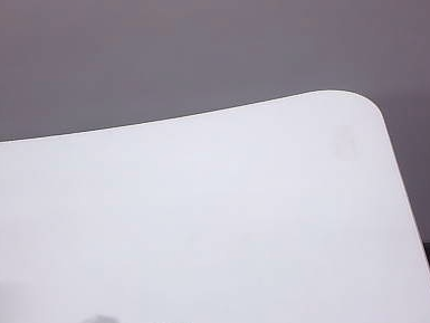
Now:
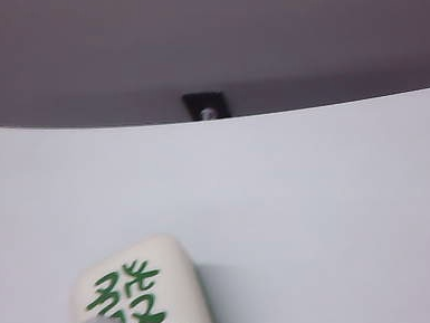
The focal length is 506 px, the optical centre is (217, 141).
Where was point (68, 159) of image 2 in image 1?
out of view
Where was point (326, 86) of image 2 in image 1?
hidden
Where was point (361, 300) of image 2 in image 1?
[193, 285]
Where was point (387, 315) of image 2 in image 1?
[216, 296]
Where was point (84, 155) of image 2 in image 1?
out of view
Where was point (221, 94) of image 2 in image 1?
hidden
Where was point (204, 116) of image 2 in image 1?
hidden
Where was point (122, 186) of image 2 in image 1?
out of view
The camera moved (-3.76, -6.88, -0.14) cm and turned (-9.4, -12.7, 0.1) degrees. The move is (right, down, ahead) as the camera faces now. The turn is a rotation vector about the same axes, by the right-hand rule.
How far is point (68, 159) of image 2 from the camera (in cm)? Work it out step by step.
Match in image 1: out of view, so can't triangulate
Depth by eye ≈ 55.8 cm
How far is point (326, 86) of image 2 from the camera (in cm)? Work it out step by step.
Match in image 1: hidden, so can't triangulate
Depth by eye ≈ 88.0 cm
